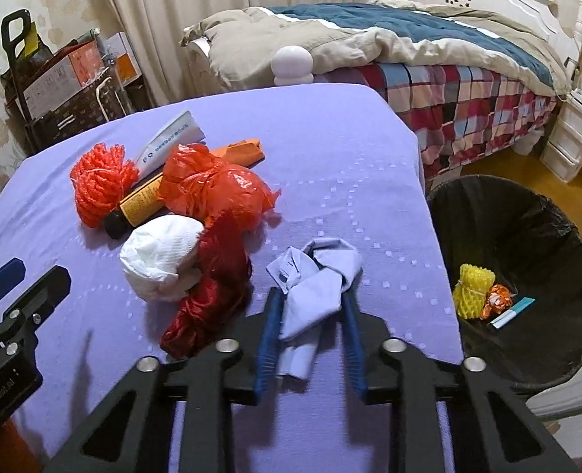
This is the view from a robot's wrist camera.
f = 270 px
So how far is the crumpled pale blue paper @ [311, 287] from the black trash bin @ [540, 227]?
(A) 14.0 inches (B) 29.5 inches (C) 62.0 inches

A

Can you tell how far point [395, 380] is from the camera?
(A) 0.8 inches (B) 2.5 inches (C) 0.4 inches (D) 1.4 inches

B

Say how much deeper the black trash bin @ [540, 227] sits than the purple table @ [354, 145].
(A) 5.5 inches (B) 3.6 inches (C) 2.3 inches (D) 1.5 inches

D

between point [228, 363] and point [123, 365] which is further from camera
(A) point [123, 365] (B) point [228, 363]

A

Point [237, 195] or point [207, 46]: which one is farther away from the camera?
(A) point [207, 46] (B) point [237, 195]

A

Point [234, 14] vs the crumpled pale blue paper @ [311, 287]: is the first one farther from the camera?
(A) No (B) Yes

B

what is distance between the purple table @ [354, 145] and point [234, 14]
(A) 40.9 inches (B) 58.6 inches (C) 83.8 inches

A

